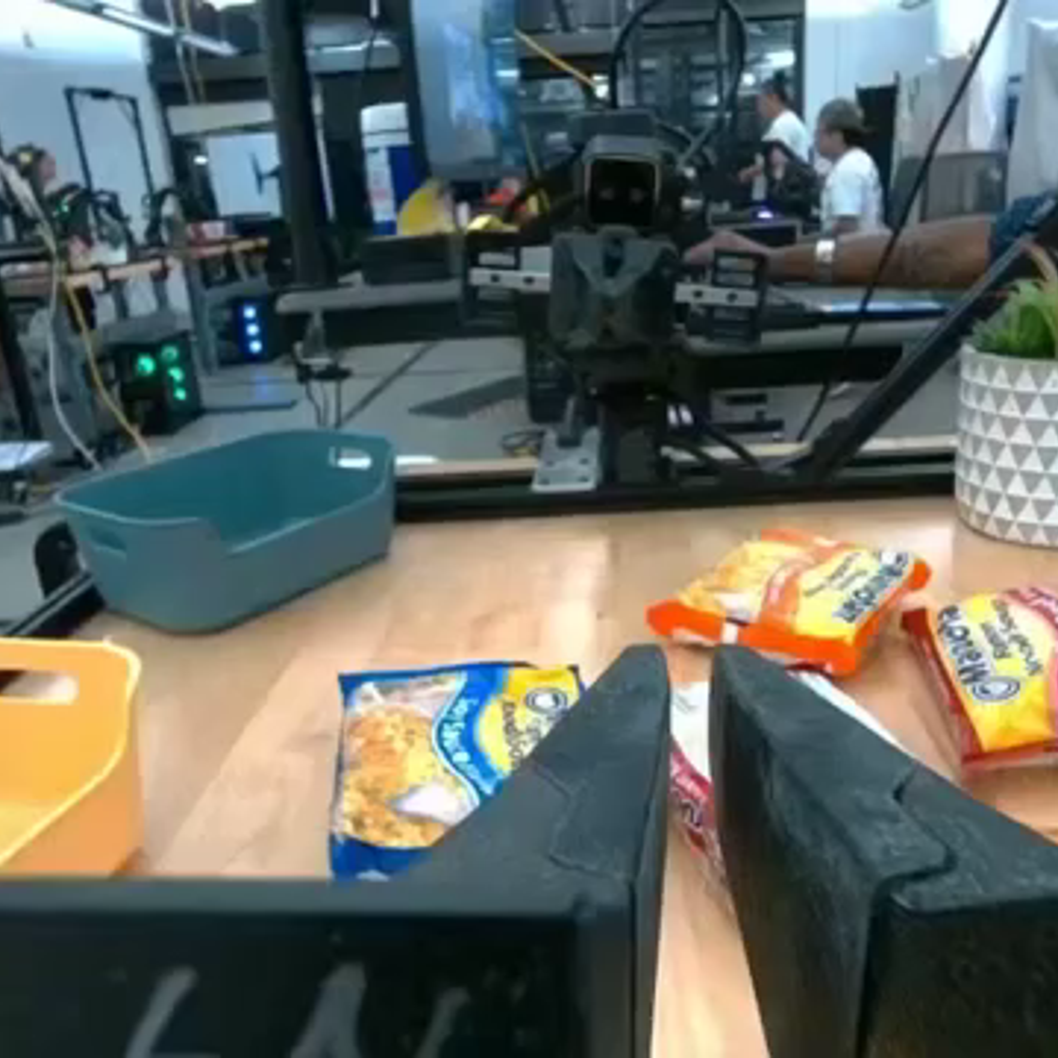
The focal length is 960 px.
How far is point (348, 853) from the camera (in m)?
0.339
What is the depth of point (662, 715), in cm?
8.8
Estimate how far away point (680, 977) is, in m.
0.307
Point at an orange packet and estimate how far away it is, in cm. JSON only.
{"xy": [794, 598], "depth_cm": 50.3}
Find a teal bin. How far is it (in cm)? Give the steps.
Location: (248, 553)
Opposite edges: (93, 572), (392, 487)
Span in the image = √((392 − 93)² + (572 − 487)²) = 311 px
Real span ≈ 19.3 cm
Depth = focal length × real span ÷ span in the image = 960 × 19.3 ÷ 311 = 59.6 cm
